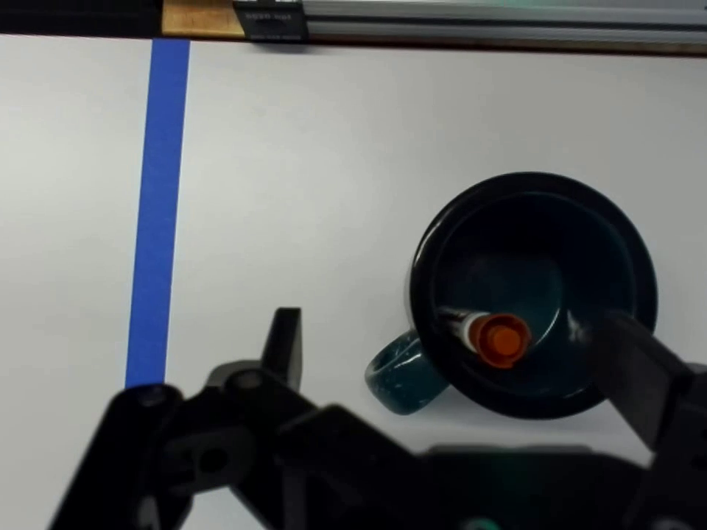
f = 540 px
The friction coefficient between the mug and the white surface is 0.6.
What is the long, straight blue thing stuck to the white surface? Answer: A strip of tape
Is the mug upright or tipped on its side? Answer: The mug is standing upright.
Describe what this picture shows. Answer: A robot gripper is above a white surface with a strip of blue tape and a dark teal mug that has an orange-ended marker inside it.
For the log: distance between the cup at (x=533, y=408) and point (x=688, y=453), in centimetres? Answer: 14.2 cm.
In terms of distance from the camera, by what margin does the marker at (x=503, y=343) exceed point (x=688, y=453), in centimetres? Answer: 9.7 cm.
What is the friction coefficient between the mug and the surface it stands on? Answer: The friction coefficient is 0.6.
